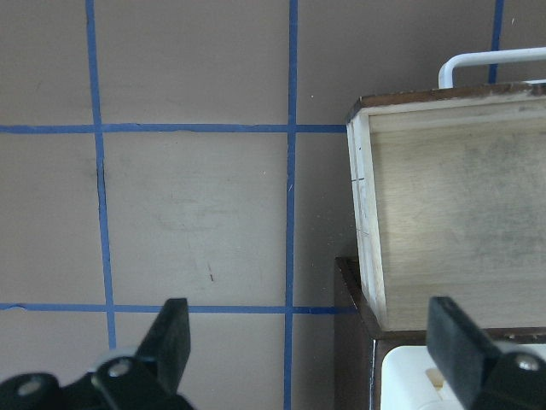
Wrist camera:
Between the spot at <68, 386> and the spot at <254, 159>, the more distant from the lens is the spot at <254, 159>.
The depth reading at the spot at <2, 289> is 53.0 cm.
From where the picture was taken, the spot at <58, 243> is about 51.8 cm away.
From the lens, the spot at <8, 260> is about 52.3 cm away.
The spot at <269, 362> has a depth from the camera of 54.3 cm.
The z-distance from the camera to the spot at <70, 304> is 53.2 cm.
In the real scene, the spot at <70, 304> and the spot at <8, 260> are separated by 9.7 cm, point to point.
